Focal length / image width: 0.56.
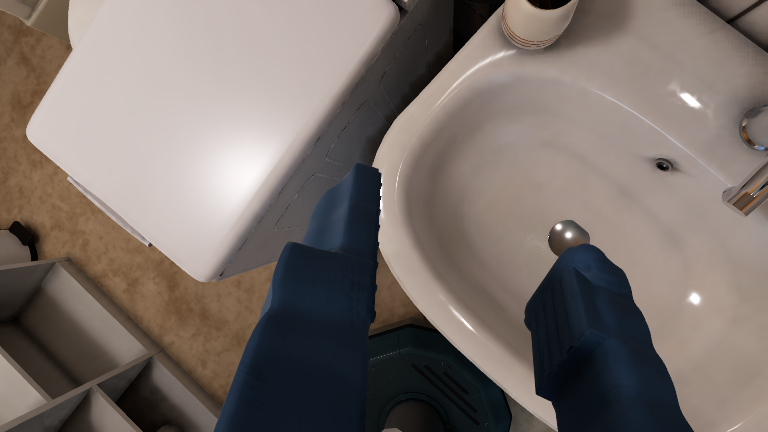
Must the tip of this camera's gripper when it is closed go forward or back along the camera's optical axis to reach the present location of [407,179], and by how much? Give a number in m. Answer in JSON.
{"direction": "forward", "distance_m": 0.410}

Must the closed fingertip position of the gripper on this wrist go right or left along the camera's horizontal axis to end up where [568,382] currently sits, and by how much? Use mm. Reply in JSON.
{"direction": "right", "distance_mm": 55}

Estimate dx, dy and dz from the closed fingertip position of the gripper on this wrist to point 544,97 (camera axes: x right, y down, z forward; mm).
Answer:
(214, -152, 417)

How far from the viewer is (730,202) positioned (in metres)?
0.416

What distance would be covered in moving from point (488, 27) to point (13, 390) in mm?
1410

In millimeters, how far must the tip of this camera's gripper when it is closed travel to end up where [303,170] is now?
538

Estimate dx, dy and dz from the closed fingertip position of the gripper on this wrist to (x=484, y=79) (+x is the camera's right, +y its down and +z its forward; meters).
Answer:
(0.129, -0.166, 0.387)

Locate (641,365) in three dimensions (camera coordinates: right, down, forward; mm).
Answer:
(60, 35, 102)

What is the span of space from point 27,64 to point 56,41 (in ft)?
0.474

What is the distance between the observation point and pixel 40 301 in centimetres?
154.7

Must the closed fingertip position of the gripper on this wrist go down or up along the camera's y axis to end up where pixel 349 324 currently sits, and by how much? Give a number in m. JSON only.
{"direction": "down", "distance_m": 0.022}

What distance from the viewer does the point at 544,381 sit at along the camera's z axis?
122mm

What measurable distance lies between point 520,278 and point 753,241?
0.919 feet

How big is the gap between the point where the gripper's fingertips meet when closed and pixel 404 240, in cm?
40.6

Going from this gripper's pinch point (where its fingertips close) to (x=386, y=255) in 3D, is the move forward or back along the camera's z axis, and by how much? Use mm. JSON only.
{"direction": "forward", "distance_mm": 408}

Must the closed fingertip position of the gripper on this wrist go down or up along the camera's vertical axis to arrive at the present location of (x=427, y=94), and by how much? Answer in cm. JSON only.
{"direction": "up", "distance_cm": 15.0}

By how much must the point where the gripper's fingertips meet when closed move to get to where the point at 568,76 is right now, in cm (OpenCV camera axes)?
(22.6, -16.5, 37.1)

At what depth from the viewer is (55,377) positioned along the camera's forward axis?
149.5 centimetres

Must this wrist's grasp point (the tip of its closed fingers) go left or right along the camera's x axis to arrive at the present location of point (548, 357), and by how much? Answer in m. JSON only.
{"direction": "right", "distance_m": 0.052}

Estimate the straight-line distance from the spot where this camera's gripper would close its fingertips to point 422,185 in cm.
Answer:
45.2
